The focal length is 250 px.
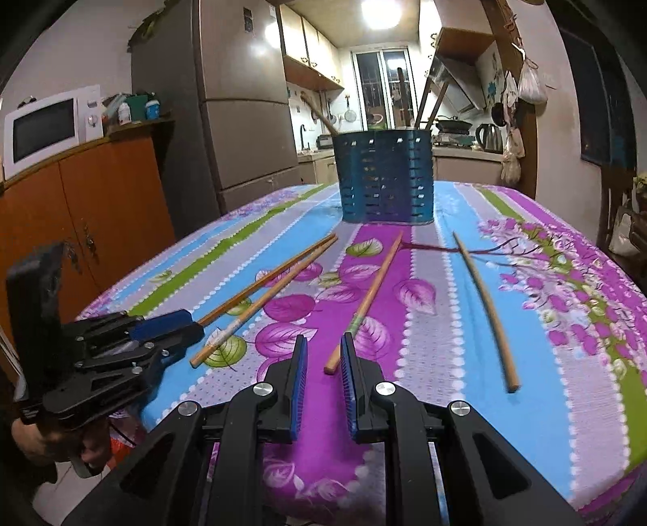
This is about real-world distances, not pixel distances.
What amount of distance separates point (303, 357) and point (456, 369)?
9.3 cm

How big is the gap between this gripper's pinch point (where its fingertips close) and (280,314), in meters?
0.080

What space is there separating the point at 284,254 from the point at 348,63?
11.707 ft

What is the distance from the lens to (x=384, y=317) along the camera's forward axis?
17.9cm

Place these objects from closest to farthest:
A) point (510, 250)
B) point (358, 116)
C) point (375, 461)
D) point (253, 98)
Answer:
1. point (375, 461)
2. point (510, 250)
3. point (253, 98)
4. point (358, 116)

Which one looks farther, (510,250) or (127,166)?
(127,166)

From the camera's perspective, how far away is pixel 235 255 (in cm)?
32.9

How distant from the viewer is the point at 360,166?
0.329m

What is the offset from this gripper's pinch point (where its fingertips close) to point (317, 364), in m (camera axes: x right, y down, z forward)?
(-0.004, 0.019, 0.020)

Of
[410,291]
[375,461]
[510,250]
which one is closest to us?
[375,461]

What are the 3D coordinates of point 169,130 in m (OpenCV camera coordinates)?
(-0.633, -0.602, 0.754)

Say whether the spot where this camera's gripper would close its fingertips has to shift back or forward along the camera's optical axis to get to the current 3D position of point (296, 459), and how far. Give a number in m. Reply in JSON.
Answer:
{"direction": "back", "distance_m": 0.035}

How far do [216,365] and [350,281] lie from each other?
0.139 m

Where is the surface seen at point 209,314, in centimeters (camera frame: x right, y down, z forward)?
(-10.0, 3.4, 20.4)

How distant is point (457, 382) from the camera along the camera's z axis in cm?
11.7

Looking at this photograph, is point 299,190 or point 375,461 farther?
point 299,190

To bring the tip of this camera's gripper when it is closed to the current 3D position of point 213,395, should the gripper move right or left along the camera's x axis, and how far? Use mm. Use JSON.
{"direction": "left", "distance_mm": 69}

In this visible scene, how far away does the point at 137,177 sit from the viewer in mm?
671

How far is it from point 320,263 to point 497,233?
9.54 inches

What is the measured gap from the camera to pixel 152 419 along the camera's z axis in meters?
0.113

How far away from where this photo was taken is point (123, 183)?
62.0cm

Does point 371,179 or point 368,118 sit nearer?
point 371,179

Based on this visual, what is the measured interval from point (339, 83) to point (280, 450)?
3.388m

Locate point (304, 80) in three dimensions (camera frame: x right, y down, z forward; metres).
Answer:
(-0.197, -2.114, 2.089)

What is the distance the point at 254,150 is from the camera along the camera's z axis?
0.898 meters

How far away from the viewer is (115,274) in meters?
0.639

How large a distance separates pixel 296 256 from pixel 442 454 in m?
0.252
